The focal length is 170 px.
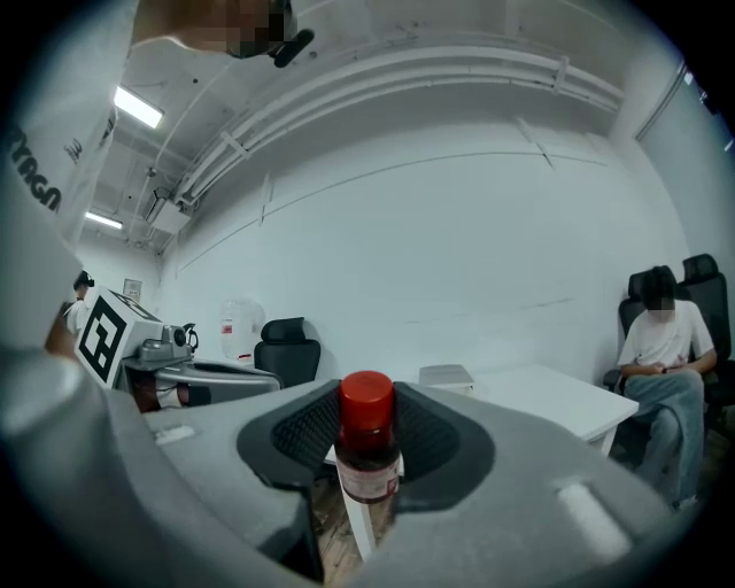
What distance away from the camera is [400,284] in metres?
0.963

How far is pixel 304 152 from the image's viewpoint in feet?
4.712

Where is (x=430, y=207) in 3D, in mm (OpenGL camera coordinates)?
(370, 528, -974)

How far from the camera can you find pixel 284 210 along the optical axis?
1339mm

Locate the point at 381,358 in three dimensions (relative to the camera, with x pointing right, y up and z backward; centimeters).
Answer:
(6.6, -36.8, -93.3)

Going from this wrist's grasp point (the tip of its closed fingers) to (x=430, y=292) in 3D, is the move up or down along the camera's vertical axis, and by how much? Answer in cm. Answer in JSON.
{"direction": "up", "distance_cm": 5.7}

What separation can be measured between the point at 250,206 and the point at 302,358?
1.688 m

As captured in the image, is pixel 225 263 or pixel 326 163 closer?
pixel 326 163

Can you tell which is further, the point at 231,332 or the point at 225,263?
the point at 225,263

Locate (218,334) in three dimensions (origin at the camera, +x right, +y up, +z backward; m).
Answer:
(-1.537, -0.425, -1.411)

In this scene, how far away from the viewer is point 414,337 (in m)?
0.901

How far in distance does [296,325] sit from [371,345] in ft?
1.559

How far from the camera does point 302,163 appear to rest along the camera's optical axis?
1405mm

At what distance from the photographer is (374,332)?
96.6 cm

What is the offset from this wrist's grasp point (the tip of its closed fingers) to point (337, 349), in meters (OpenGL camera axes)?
(-0.193, -0.292, -0.911)

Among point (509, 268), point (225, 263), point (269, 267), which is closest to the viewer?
point (509, 268)

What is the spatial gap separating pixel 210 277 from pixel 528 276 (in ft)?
9.334

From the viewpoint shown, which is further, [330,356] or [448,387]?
[330,356]

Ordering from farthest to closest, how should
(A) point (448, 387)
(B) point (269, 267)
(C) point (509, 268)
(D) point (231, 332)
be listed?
(B) point (269, 267)
(D) point (231, 332)
(C) point (509, 268)
(A) point (448, 387)

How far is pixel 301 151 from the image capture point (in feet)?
4.791

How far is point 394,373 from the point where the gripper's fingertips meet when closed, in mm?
897

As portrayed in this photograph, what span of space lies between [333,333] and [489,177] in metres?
1.437

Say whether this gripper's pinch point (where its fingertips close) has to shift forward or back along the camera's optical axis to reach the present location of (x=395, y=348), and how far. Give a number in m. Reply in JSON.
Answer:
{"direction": "forward", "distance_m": 0.814}

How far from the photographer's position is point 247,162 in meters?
1.803

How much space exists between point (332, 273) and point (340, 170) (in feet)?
2.901

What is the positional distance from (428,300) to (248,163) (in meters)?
2.870

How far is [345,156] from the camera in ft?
4.095
